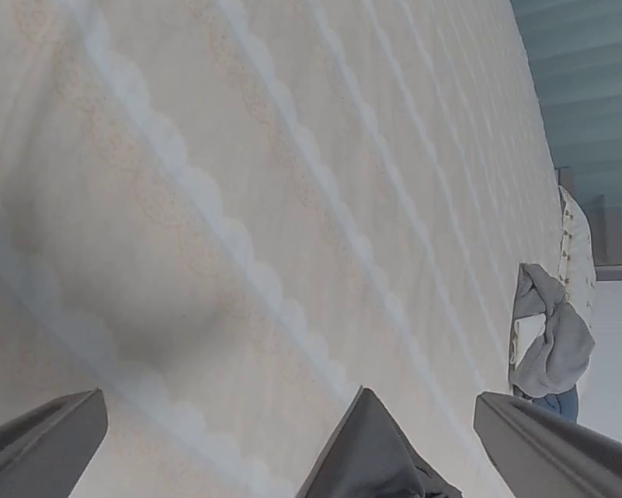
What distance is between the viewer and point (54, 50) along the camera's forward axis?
0.116 m

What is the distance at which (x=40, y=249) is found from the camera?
0.381ft

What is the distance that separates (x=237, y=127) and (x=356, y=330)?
0.499 feet

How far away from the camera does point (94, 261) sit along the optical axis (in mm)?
132

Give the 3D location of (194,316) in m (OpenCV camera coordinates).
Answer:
(-0.049, 0.029, 0.167)

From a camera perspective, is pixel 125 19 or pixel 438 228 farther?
pixel 438 228

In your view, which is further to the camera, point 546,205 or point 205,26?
point 546,205

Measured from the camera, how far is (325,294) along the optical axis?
0.785 ft

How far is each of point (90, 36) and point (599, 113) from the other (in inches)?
71.41

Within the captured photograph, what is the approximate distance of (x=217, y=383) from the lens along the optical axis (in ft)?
0.577

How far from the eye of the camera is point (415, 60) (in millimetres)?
353

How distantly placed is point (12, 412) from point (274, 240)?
13.8cm

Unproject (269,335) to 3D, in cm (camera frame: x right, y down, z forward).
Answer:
(-2.1, 4.4, 20.3)

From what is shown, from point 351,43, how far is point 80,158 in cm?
21.2

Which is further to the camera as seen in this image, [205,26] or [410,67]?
[410,67]

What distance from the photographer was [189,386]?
0.163m

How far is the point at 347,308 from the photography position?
0.257m

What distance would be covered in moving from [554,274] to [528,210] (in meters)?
0.413

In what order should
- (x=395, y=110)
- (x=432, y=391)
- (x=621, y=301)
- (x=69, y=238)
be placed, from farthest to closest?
1. (x=621, y=301)
2. (x=432, y=391)
3. (x=395, y=110)
4. (x=69, y=238)

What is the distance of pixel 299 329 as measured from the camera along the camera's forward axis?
221mm

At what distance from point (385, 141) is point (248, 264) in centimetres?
16.4

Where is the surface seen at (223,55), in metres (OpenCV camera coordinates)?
(-0.042, -0.092, 0.177)

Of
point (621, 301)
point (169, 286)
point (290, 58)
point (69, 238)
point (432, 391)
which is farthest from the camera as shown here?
point (621, 301)
